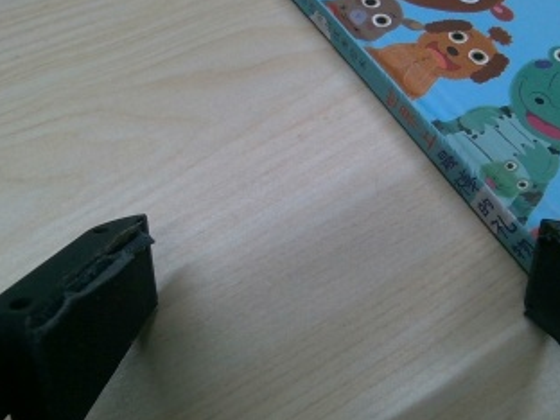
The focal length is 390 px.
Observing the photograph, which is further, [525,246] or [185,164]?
[185,164]

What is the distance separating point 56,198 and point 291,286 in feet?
0.247

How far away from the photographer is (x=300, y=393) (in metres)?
0.092

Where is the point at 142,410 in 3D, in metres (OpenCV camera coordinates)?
(-0.032, 0.047, 0.093)

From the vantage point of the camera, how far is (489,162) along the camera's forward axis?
0.107m

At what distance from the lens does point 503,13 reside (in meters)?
0.133

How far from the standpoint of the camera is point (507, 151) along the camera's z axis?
4.27 inches

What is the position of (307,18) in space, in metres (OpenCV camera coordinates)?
(0.011, -0.072, 0.147)

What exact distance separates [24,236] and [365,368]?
101mm

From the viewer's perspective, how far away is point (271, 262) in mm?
106

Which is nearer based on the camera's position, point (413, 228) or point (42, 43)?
point (413, 228)

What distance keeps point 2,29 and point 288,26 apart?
4.24 inches

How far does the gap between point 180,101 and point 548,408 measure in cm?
13.5

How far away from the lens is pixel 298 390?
9.2cm

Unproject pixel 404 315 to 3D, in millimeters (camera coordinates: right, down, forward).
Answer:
(32, 27, 98)

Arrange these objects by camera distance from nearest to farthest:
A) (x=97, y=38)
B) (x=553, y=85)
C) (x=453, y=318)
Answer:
(x=453, y=318)
(x=553, y=85)
(x=97, y=38)

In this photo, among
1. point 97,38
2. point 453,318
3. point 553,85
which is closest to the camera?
point 453,318

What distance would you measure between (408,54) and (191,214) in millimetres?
87

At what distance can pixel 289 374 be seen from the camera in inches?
3.69

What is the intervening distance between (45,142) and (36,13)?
0.064m

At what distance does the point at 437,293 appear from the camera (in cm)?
9.9

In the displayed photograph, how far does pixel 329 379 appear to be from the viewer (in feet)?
0.304
